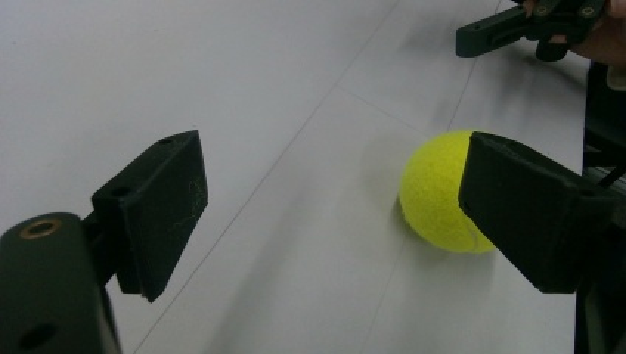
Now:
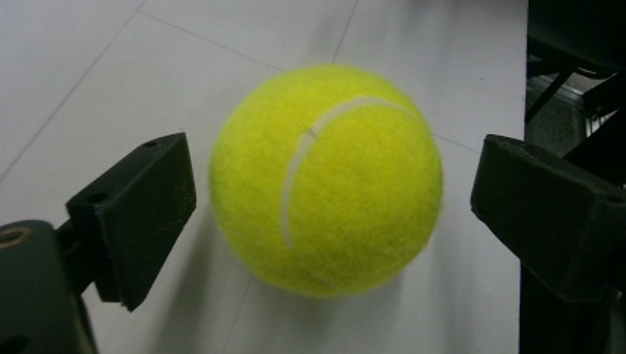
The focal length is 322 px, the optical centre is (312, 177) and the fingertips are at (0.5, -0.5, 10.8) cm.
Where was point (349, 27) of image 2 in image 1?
[458, 108]
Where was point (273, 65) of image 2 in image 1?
[411, 126]
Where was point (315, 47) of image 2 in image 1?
[436, 119]
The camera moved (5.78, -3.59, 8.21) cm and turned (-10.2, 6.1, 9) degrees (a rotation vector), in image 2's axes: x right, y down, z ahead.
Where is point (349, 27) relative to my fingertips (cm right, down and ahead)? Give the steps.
Match in image 1: (458, 108)
Lens distortion: small
Corrected for the turn = (458, 108) rotated by (10.2, -6.1, -9) degrees = (409, 29)
Shift in x = 409 − 349 = 60 px
Pixels from centre = 409 − 312 = 97 px
Depth = (focal length × move right − pixels from centre × move ahead) / shift = (322 × 5.78 − 97 × 8.21) / 60 = (1861.16 − 796.37) / 60 = 1064.79 / 60 = 17.7 cm
Right of the camera = (x − centre x) × depth / focal length = (349 − 312) × 17.7 / 322 = 2.0 cm
Down from the camera = (y − centre y) × depth / focal length = (27 − 177) × 17.7 / 322 = -8.2 cm
Offset = (right, down, depth) − fingertips = (2.0, -8.2, 17.7) − (0.5, -0.5, 10.8) = (1.5, -7.7, 6.9) cm
Would the fingertips close on that exact spot? no
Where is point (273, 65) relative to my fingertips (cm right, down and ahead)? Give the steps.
Match in image 1: (411, 126)
Lens distortion: small
Corrected for the turn = (411, 126) rotated by (10.2, -6.1, -9) degrees = (365, 54)
Shift in x = 365 − 273 = 92 px
Pixels from centre = 365 − 312 = 53 px
Depth = (focal length × move right − pixels from centre × move ahead) / shift = (322 × 5.78 − 53 × 8.21) / 92 = (1861.16 − 435.13) / 92 = 1426.03 / 92 = 15.5 cm
Right of the camera = (x − centre x) × depth / focal length = (273 − 312) × 15.5 / 322 = -1.9 cm
Down from the camera = (y − centre y) × depth / focal length = (65 − 177) × 15.5 / 322 = -5.4 cm
Offset = (right, down, depth) − fingertips = (-1.9, -5.4, 15.5) − (0.5, -0.5, 10.8) = (-2.4, -4.9, 4.7) cm
Would the fingertips close on that exact spot? no
